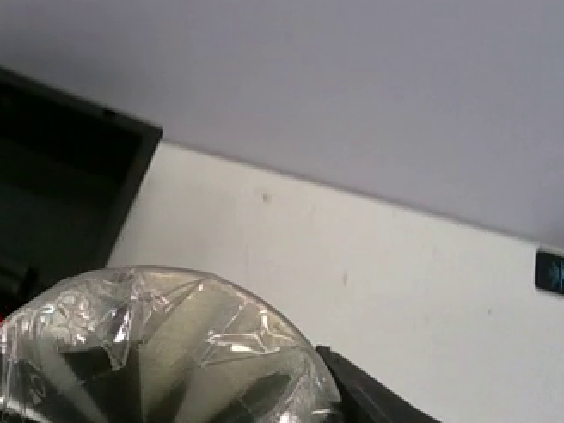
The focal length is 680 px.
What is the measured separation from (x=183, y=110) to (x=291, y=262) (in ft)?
0.42

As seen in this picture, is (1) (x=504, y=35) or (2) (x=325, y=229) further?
(2) (x=325, y=229)

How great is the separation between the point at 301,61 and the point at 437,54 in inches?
2.92

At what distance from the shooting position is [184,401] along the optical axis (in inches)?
3.99

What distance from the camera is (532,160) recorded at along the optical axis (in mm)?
457

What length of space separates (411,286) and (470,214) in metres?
0.07

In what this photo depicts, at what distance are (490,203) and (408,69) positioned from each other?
151 millimetres

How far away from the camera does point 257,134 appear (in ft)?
1.56

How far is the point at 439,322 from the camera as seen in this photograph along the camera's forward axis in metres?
0.49

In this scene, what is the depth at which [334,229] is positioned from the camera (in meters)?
0.50

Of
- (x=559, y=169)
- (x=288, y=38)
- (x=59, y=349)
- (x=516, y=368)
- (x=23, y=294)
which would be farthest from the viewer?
(x=516, y=368)

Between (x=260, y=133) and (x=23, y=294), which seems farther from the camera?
(x=260, y=133)

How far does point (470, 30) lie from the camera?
1.206ft

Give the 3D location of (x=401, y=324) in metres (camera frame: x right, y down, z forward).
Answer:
(0.083, 0.080, 0.483)

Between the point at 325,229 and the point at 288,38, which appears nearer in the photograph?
the point at 288,38

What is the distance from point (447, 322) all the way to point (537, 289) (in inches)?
3.06

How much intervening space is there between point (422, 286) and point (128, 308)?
1.352ft

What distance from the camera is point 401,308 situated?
0.49 m

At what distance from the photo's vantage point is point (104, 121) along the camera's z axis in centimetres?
40.5

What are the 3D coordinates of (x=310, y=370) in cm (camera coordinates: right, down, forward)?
(0.5, 2.6, 11.1)

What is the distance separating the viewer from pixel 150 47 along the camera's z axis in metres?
0.41

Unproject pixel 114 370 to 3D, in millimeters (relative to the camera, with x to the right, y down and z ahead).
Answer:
(-26, 25, 102)

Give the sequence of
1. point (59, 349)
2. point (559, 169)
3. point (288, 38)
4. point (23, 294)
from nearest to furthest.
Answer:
point (59, 349), point (23, 294), point (288, 38), point (559, 169)
